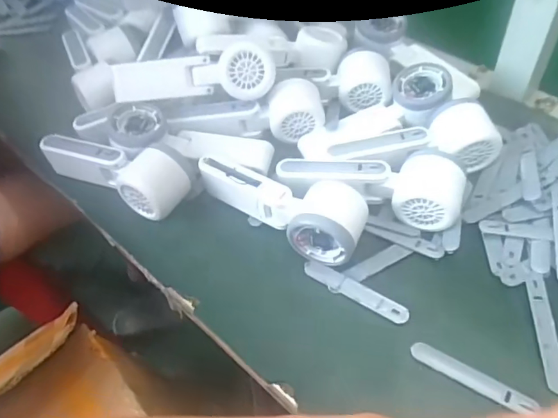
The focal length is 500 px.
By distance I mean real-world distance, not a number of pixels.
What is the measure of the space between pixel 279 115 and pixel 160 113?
123 millimetres

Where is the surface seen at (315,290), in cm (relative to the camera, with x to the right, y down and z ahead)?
(3.1, 6.9, 42.1)

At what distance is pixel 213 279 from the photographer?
438 millimetres

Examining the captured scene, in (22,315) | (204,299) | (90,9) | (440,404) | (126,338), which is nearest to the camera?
(440,404)

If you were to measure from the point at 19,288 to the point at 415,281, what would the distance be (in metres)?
0.709

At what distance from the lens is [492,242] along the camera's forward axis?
43.6cm

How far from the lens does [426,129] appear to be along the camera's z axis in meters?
0.485

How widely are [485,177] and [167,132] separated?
318 millimetres

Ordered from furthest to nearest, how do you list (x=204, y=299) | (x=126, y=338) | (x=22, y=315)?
1. (x=126, y=338)
2. (x=22, y=315)
3. (x=204, y=299)

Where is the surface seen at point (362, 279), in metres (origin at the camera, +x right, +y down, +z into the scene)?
(0.071, 0.060, 0.424)

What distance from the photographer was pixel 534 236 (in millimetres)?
430

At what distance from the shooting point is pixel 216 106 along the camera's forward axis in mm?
508

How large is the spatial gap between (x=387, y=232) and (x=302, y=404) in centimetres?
16.9

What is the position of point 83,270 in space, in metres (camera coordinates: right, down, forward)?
(-0.399, 0.126, 1.014)

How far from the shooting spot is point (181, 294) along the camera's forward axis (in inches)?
16.85

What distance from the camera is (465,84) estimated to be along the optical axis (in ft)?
1.747

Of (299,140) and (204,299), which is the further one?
(299,140)

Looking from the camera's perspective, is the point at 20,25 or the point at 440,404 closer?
the point at 440,404

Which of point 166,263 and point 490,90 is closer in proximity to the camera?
point 166,263

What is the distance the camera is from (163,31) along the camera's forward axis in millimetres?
578

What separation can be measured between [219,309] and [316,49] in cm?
30.8

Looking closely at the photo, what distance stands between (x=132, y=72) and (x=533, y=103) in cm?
42.9

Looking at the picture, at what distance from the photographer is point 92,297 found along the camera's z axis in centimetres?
105.5
